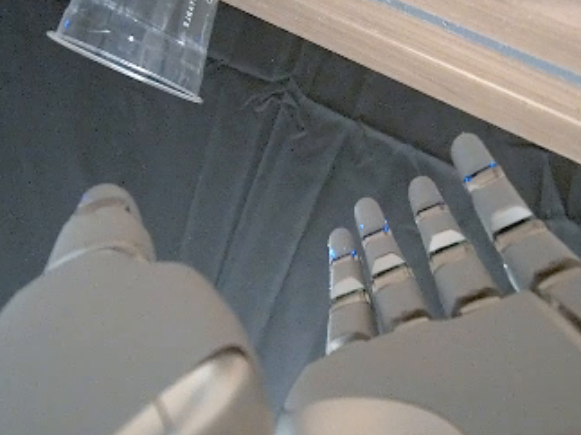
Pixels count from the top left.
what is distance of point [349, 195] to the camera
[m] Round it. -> Approximately 0.59 m.
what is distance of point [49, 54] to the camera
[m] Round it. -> Approximately 0.79 m.
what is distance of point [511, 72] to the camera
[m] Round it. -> Approximately 0.31 m.
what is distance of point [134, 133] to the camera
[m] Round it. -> Approximately 0.73 m.
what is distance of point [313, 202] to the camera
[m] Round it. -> Approximately 0.61 m.
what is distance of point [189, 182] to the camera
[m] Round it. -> Approximately 0.69 m.
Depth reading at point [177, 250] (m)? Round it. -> I'd say 0.71 m.
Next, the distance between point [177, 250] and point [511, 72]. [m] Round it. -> It comes to 0.57 m.
